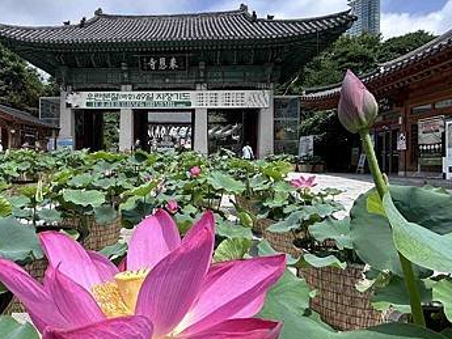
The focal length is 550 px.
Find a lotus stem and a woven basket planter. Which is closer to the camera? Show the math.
Lotus stem: pixel (404, 259), depth ≈ 107.3 cm
Woven basket planter: pixel (341, 297), depth ≈ 326.9 cm
Comparison: 107.3 < 326.9
Answer: lotus stem
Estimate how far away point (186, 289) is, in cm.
87.1
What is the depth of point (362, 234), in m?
1.48
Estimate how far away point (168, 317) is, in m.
0.87
